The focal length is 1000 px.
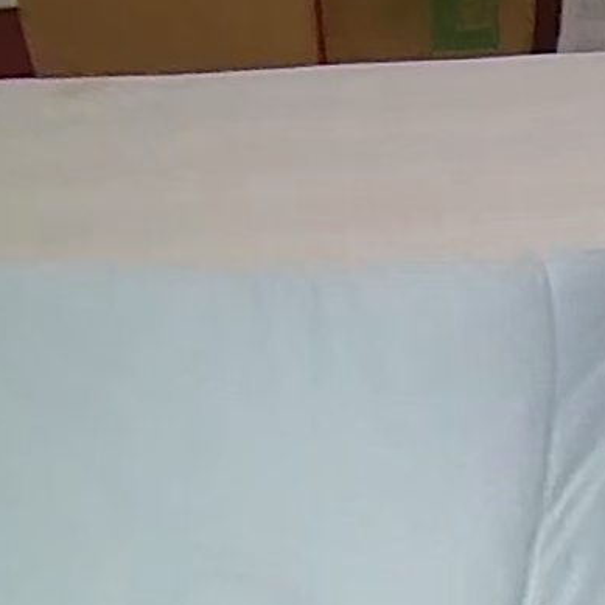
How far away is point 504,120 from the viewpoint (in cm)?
74.5

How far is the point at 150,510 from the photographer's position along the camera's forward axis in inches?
18.17

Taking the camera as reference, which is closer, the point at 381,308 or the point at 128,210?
the point at 381,308

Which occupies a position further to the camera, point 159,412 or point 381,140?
point 381,140

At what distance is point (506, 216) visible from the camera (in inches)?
27.22

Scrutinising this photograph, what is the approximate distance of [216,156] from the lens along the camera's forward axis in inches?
29.10

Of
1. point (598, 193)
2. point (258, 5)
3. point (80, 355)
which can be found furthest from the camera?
point (258, 5)

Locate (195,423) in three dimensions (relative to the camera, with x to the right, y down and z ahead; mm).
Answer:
(-51, 57, 489)

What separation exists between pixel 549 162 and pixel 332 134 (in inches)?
6.39

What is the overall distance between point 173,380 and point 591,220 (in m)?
0.336

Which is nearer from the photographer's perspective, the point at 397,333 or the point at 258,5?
the point at 397,333

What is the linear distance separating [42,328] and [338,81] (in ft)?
1.289

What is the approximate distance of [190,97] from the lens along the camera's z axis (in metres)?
0.820

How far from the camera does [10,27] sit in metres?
1.829

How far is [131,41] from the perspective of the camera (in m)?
1.589

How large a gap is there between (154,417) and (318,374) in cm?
8.3

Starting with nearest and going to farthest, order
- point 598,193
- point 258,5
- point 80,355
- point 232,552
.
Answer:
point 232,552, point 80,355, point 598,193, point 258,5

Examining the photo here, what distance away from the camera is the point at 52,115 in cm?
79.0

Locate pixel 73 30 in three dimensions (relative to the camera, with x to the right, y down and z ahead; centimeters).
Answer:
(-36.3, -43.1, 157.4)

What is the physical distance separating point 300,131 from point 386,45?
0.909 m

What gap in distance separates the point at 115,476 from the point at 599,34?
4.612 ft

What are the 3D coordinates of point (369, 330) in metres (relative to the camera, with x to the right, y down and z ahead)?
(0.036, 0.015, 0.533)

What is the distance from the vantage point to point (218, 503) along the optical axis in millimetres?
464
